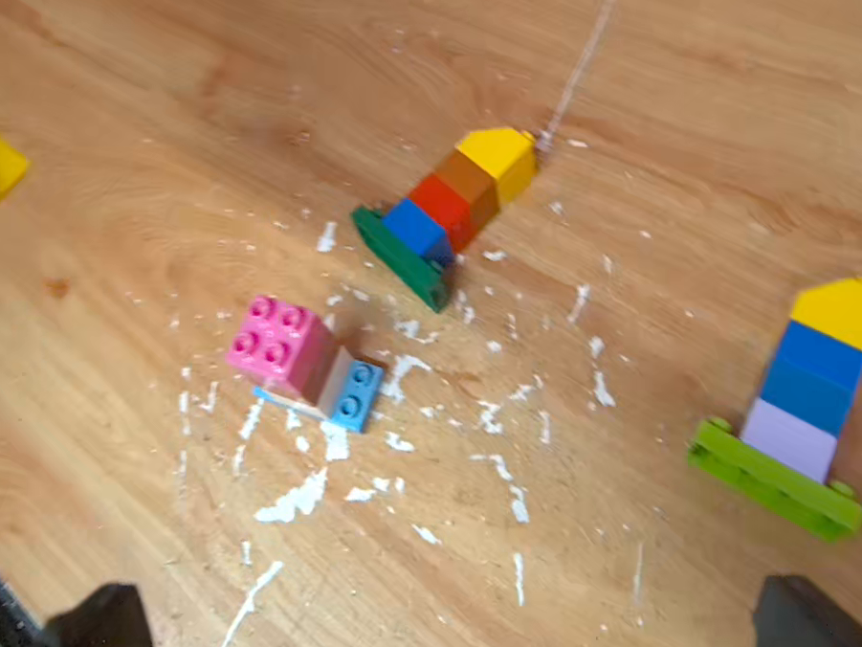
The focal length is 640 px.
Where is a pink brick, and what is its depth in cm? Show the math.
Position in the image: (281, 350)
Edges: (242, 326), (329, 370)
Size in pixels = √((329 − 242)² + (370 − 326)²) = 97 px
Physical size ≈ 4.3 cm
Distance from the camera = focal length × physical size ÷ size in pixels = 640 × 4.3 ÷ 97 = 28.4 cm
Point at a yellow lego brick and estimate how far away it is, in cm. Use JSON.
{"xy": [843, 311], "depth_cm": 28.0}
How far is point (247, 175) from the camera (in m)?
0.414
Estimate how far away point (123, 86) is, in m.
0.475
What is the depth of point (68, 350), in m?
0.376
